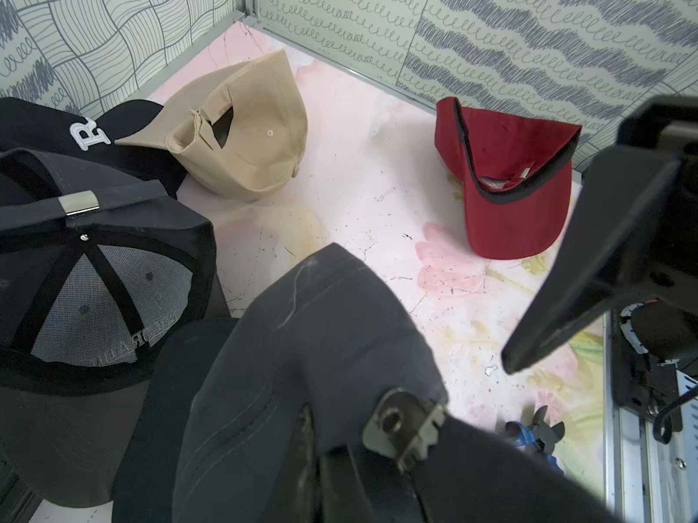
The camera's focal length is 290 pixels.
Q: what is distance of the beige cap at (x=248, y=135) to the camera
A) 382 millimetres
B) 541 millimetres
A: A)
Q: what is distance of pixel (x=497, y=60) to the camera
A) 518 millimetres
B) 49 millimetres
C) 236 millimetres
D) 107 millimetres
A: A)
Q: what is distance of pixel (x=486, y=20) to the camera
A) 250 millimetres
B) 481 millimetres
C) 924 millimetres
A: B)
Q: what is distance of pixel (x=127, y=470) to the camera
A) 217 millimetres
B) 736 millimetres
C) 118 millimetres
D) 400 millimetres
A: A)
Q: what is distance of pixel (x=601, y=108) to the camera
A) 527 millimetres
B) 270 millimetres
C) 138 millimetres
D) 1028 millimetres
A: A)
Q: what is distance of pixel (x=580, y=123) to the camera
A) 153 millimetres
B) 554 millimetres
C) 291 millimetres
D) 1057 millimetres
A: B)
Q: Estimate the distance between the camera and pixel (x=51, y=208).
A) 85 millimetres
B) 40 millimetres
C) 177 millimetres
A: C)
